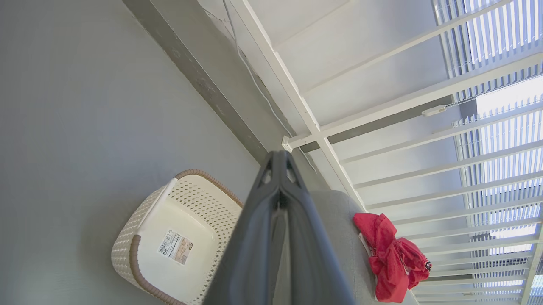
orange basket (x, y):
can't see any orange basket
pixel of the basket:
127,250
